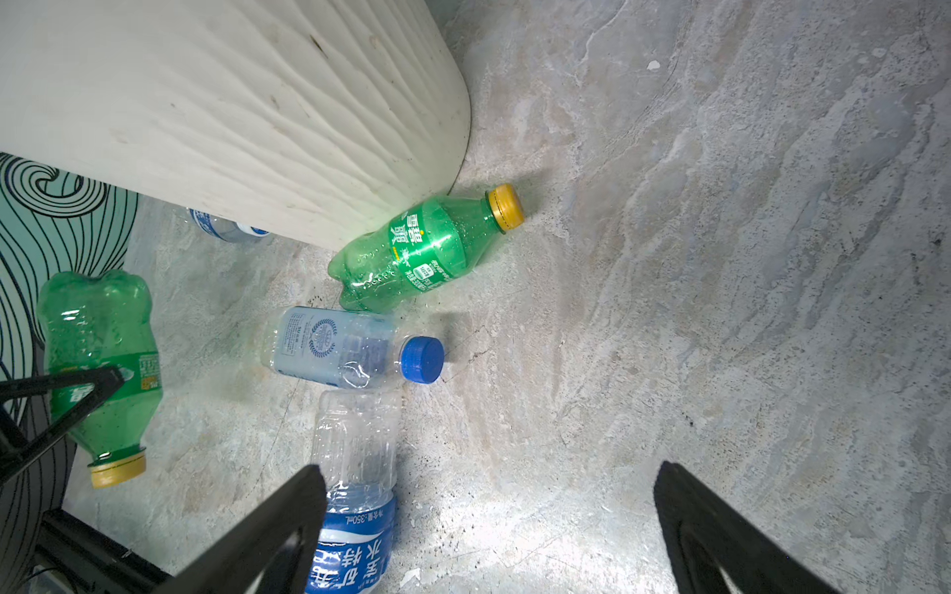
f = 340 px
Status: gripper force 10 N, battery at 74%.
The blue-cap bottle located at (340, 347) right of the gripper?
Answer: no
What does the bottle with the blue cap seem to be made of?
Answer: It seems to be made of thin, clear plastic.
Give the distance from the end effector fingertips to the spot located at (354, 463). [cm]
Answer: It's 17.4 centimeters.
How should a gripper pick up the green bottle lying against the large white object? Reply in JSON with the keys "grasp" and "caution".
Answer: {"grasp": "close the jaws gently around the middle of the bottle", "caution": "avoid bumping the white object and do not squeeze hard enough to crush the plastic"}
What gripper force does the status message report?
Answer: 10 N
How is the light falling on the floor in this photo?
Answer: The floor is lit fairly well, with a soft, bright shine toward the lower middle.
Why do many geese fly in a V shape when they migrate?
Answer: Flying in a V lets each goose save energy by using the lift from the bird ahead.
